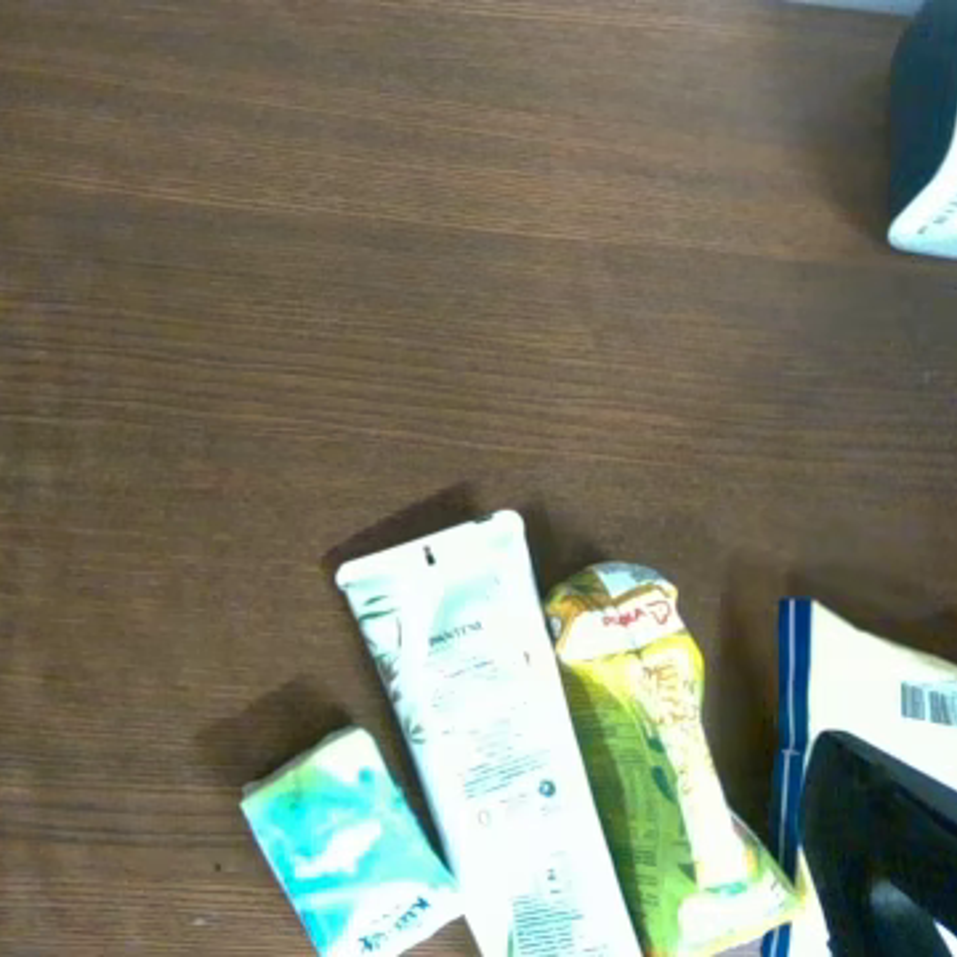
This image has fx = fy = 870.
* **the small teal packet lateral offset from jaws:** 6 millimetres left
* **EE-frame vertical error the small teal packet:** 188 millimetres down
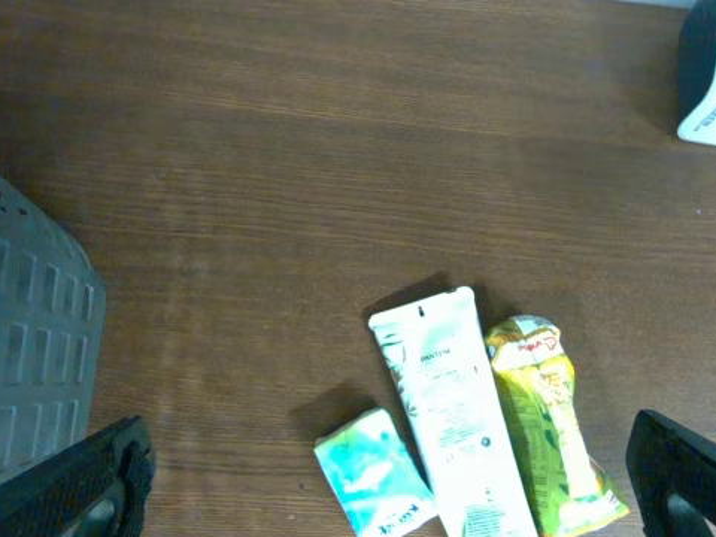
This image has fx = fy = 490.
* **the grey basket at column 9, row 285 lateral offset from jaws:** 171 millimetres left
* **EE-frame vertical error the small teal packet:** 186 millimetres down
